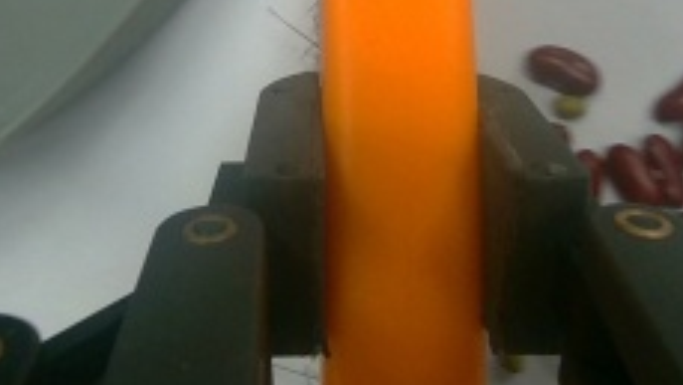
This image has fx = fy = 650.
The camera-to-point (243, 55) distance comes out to 6.6 inches.
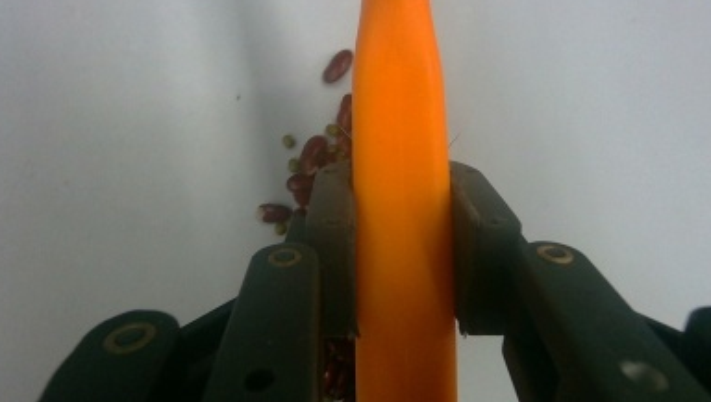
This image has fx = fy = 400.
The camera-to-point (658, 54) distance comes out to 8.6 inches.
